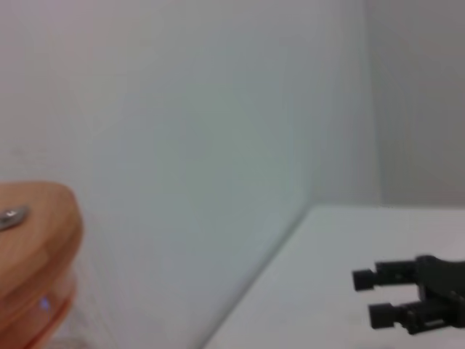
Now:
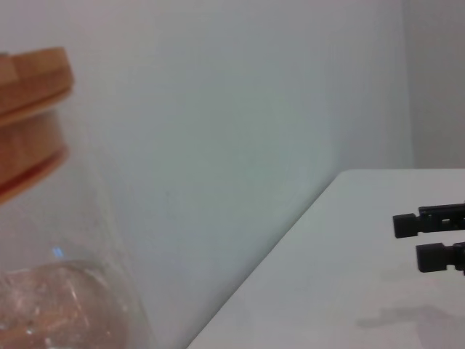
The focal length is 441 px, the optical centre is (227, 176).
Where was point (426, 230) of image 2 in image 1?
[381, 282]
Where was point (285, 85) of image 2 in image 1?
[257, 135]
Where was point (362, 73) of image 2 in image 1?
[329, 115]
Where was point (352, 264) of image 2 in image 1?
[319, 306]
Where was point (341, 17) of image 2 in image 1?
[308, 66]
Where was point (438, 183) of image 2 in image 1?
[398, 223]
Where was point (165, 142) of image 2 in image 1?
[145, 201]
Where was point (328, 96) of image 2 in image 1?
[297, 140]
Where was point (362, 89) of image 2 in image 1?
[329, 129]
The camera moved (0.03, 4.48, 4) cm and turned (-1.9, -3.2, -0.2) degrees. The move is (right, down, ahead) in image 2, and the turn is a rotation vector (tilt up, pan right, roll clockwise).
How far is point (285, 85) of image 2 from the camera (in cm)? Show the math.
Same point in image 1: (257, 135)
Lens distortion: small
With the camera's turn undone = (257, 135) rotated by (1.9, 3.2, 0.2) degrees = (282, 120)
Disparity in y = 120 - 85 = 35 px
Pixels from centre = 120 - 176 = -56 px
Depth = (focal length * move down - pixels from centre * move ahead) / disparity = (441 * 4.48 - (-56) * 4) / 35 = (1975.68 - (-224)) / 35 = 2199.68 / 35 = 62.8 cm
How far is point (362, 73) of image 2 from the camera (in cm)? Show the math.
Same point in image 1: (329, 115)
Lens distortion: small
With the camera's turn undone = (329, 115) rotated by (1.9, 3.2, 0.2) degrees = (356, 99)
Disparity in y = 99 - 73 = 26 px
Pixels from centre = 99 - 176 = -77 px
Depth = (focal length * move down - pixels from centre * move ahead) / disparity = (441 * 4.48 - (-77) * 4) / 26 = (1975.68 - (-308)) / 26 = 2283.68 / 26 = 87.8 cm
